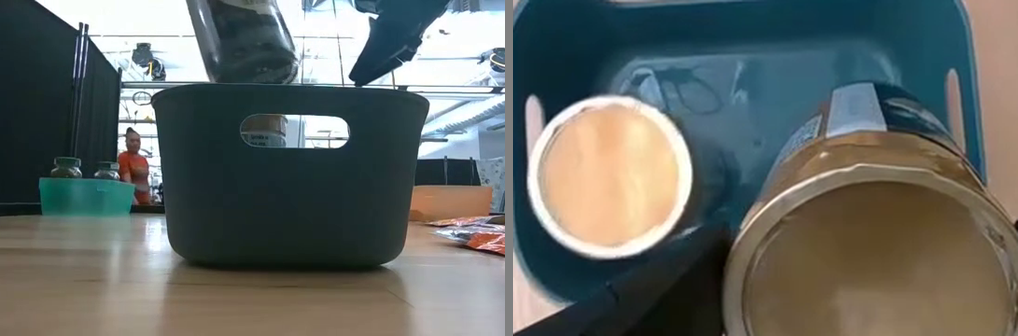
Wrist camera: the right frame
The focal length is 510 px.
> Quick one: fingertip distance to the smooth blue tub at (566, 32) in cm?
19.8cm.
